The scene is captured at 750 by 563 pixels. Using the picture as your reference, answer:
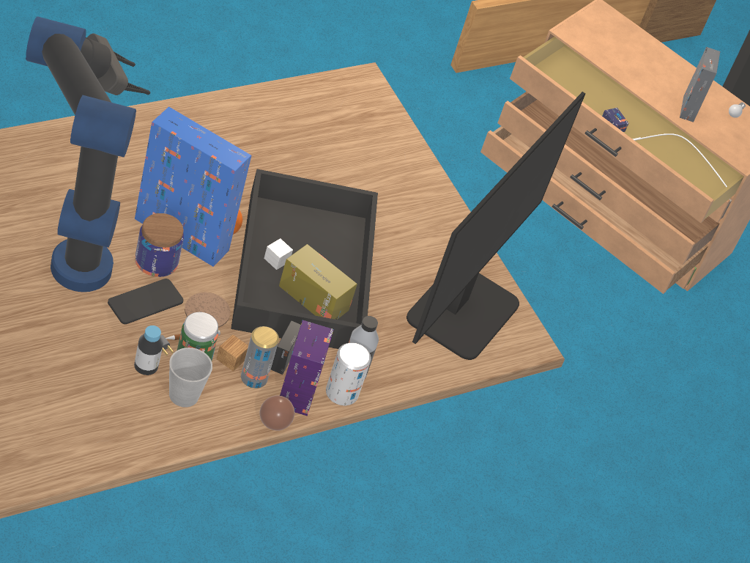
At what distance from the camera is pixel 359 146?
4.181 metres

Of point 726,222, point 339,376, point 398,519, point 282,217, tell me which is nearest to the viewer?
point 339,376

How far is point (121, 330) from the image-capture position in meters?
3.701

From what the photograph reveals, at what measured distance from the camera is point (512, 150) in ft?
16.988

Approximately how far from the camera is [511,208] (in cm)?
374.5

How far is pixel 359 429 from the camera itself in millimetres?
4668

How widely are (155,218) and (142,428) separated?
0.454 meters

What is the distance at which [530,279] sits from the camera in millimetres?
5126

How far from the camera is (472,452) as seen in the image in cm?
469.7

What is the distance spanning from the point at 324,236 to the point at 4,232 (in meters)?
0.661

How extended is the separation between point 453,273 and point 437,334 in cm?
28.8

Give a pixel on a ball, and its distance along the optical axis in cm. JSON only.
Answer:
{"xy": [277, 413], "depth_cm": 357.6}

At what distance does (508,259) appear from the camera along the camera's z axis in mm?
5158

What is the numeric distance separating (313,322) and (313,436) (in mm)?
941

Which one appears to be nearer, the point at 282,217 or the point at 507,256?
the point at 282,217

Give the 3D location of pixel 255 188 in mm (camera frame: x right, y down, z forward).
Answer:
(-248, -192, 3923)

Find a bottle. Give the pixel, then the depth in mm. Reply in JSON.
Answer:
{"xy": [149, 351], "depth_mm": 3589}

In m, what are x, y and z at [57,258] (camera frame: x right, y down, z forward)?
(-0.627, -0.046, 3.740)

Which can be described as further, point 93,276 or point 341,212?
point 341,212
